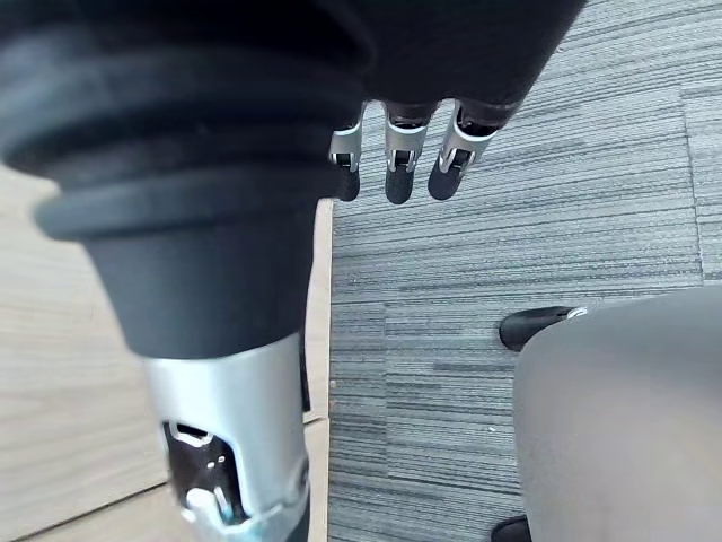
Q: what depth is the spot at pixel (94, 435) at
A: 10.3 in.
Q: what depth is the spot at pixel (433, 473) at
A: 22.0 in.
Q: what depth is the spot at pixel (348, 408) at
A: 25.0 in.
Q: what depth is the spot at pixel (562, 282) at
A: 20.6 in.
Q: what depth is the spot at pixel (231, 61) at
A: 1.6 in.
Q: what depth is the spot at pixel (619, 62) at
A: 20.9 in.
